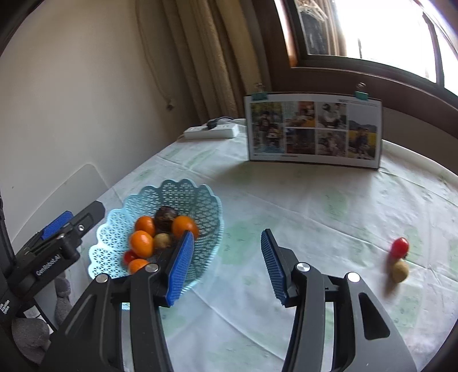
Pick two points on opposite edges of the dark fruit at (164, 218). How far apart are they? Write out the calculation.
True span ≈ 4.0 cm
Edges: (159, 229), (170, 206)
Span in the image = sqrt((170 - 159)^2 + (229 - 206)^2) = 25 px
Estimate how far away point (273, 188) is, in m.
0.301
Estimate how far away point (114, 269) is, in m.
0.206
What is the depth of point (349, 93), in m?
0.488
